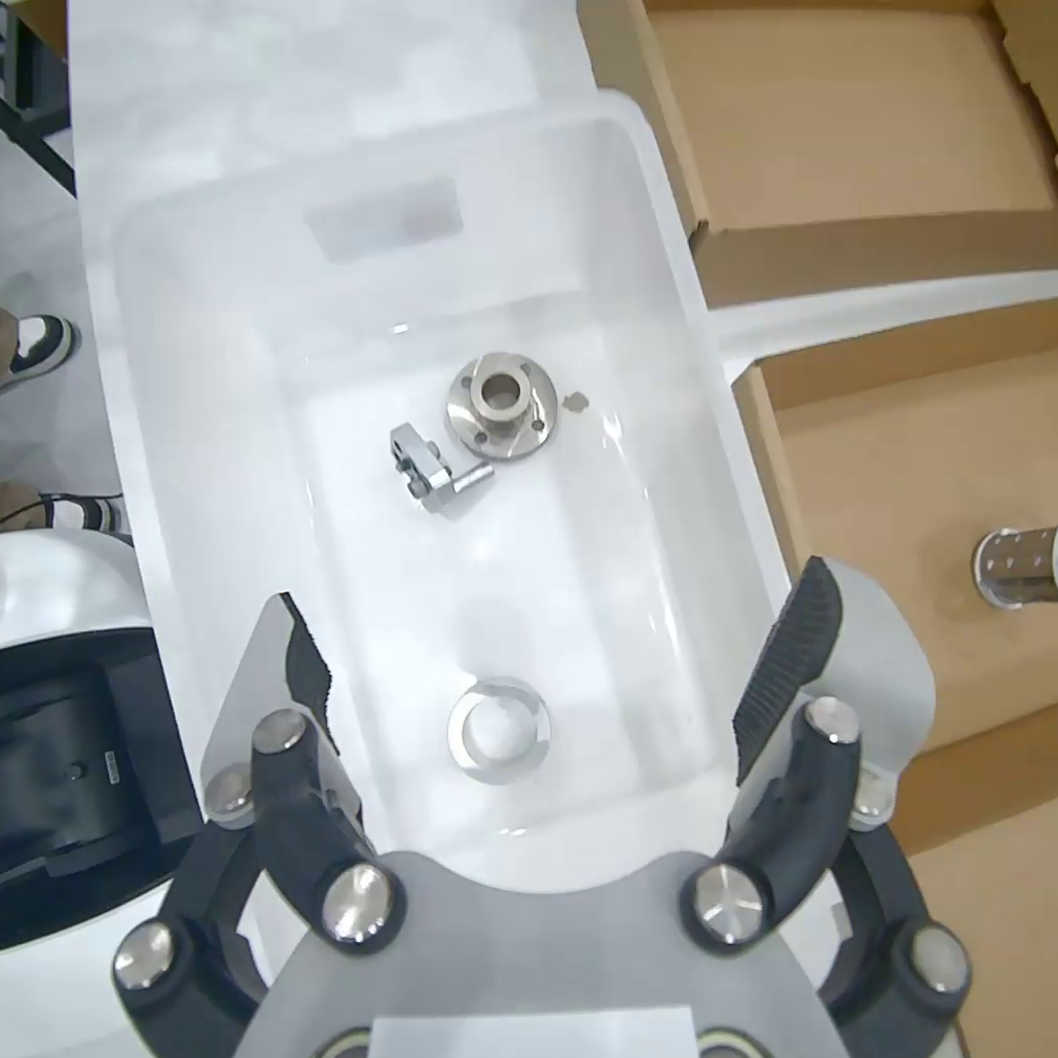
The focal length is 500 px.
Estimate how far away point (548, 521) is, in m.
0.26
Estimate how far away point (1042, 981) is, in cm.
17.0
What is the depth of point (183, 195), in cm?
17.2
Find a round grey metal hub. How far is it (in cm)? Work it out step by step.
Location: (502, 405)
Edge pixels: (446, 405), (557, 405)
Apparent size = 557 - 446 = 111 px
Physical size ~ 5.7 cm
Depth = focal length * physical size / apparent size = 500 * 5.7 / 111 = 25.7 cm
